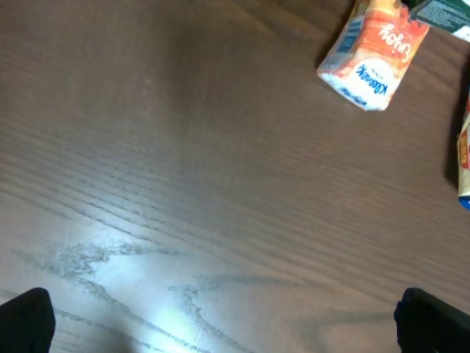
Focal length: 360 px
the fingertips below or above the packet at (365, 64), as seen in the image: Below.
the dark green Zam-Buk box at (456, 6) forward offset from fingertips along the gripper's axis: 19.4 centimetres.
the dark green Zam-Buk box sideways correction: 15.6 centimetres right.
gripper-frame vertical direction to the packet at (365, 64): Up.
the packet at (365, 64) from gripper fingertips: 21.2 centimetres.
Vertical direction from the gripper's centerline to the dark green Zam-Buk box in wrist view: Up.
